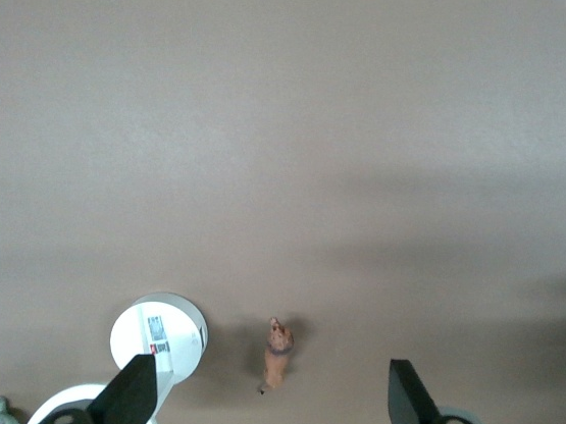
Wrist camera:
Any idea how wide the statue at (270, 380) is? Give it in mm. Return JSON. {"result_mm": 31}
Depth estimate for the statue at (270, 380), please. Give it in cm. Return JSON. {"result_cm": 50.1}
